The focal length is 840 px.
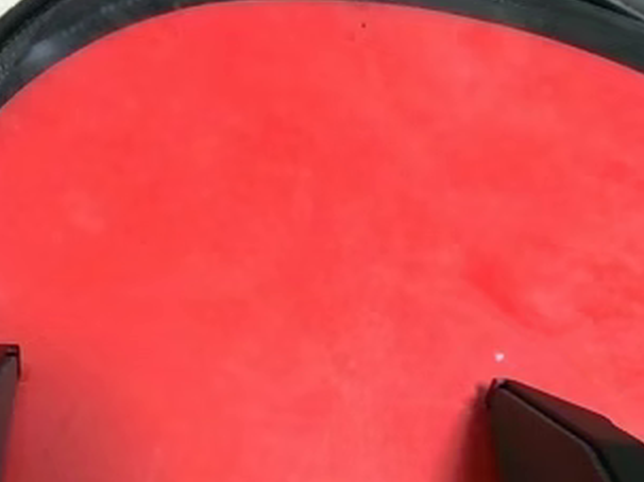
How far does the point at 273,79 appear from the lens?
6.30 inches

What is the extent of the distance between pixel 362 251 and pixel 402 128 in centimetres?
2.8

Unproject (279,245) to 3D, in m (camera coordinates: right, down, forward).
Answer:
(-0.007, 0.001, 0.143)

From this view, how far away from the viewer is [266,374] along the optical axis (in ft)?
0.428

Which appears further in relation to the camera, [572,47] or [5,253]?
[572,47]

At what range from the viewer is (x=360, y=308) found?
0.461 ft

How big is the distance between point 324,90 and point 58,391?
7.6cm

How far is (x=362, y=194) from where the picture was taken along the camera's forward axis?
5.99 inches

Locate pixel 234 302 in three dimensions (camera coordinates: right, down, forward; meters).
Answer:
(-0.014, 0.010, 0.135)

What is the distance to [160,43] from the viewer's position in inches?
6.22

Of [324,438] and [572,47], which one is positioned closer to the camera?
[324,438]

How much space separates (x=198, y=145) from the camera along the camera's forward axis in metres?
0.149

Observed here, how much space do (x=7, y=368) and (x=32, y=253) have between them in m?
0.025

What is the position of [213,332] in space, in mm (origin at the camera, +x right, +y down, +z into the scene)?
(-17, 14, 132)

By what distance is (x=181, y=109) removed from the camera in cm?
15.2

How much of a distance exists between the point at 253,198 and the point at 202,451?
46 millimetres

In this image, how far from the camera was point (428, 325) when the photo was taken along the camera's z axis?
142 mm

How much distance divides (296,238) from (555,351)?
0.047 metres

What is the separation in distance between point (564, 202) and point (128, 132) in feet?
0.262

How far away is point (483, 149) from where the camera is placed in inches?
6.44
